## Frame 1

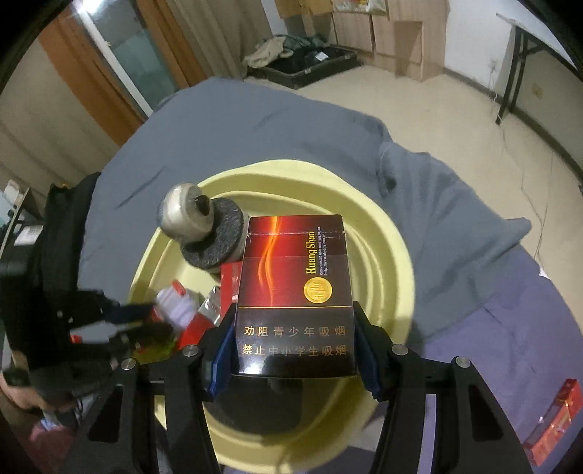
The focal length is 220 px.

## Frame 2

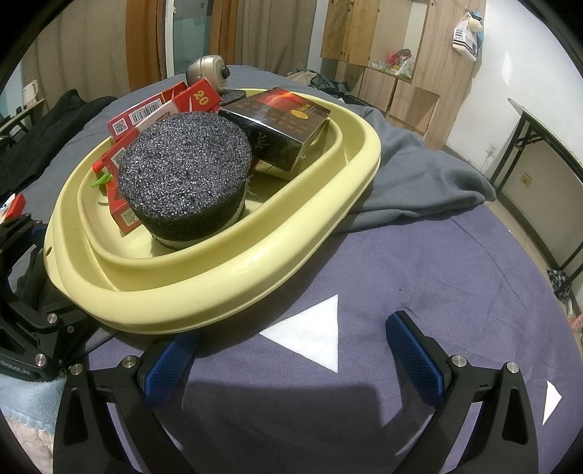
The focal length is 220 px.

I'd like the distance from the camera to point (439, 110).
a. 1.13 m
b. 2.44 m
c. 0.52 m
a
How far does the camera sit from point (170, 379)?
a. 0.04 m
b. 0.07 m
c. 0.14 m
b
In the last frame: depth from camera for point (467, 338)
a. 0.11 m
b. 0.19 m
a
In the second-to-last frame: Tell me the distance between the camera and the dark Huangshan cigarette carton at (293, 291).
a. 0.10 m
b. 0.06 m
a
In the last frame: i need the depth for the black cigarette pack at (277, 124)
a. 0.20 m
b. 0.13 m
b
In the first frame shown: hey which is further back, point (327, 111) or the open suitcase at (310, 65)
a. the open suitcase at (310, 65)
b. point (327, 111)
a
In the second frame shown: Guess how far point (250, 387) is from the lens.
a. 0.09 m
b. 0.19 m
a
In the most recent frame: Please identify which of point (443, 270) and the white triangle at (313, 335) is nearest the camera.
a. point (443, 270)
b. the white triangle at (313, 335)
b
